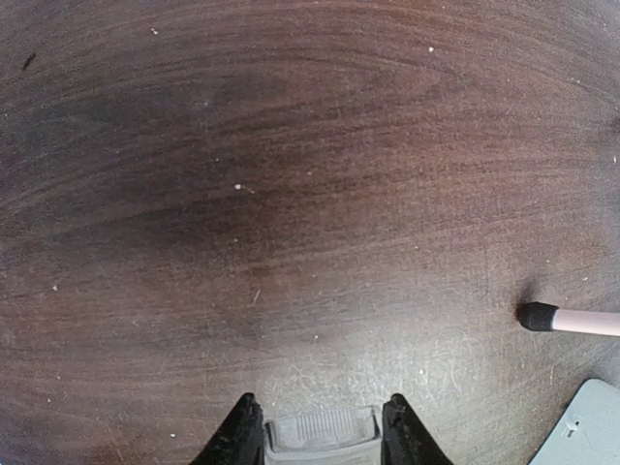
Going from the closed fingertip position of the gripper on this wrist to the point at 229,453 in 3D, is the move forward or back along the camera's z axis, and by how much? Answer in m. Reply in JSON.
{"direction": "back", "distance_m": 0.031}

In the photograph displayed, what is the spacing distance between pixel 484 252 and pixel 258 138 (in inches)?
5.89

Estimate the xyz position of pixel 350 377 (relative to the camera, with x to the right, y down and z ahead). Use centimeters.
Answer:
(1.8, 7.9, 18.0)

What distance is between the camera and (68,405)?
0.512ft

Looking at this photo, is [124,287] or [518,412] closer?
[124,287]

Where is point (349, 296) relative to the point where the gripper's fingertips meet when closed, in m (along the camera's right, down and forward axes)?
(0.015, -0.023, 0.082)

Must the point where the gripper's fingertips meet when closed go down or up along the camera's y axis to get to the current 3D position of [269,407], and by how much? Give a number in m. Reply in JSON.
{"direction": "down", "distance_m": 0.044}

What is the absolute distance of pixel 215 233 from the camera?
163 mm

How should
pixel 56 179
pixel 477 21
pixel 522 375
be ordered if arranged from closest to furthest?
pixel 56 179
pixel 477 21
pixel 522 375

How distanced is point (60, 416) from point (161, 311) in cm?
12.6

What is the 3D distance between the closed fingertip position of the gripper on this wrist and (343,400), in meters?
0.098

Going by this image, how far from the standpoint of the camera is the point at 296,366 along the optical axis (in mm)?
174

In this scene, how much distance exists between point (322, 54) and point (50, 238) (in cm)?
19.2

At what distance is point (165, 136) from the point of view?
0.509 feet

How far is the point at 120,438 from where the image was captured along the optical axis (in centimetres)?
16.3

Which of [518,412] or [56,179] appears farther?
[518,412]

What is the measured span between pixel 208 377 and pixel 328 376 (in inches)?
2.72

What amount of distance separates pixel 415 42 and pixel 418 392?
220mm

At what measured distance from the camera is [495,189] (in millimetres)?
183

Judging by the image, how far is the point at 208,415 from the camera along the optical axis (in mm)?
170

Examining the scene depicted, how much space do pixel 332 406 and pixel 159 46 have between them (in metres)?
0.236

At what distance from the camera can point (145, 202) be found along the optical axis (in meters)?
0.157

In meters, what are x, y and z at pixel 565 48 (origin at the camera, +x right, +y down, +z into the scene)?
(0.207, -0.163, 0.187)

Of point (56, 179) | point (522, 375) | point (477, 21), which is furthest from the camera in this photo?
point (522, 375)

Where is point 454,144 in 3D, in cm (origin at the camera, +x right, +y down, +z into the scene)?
(8.1, -5.8, 17.7)

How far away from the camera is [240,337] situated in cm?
16.9
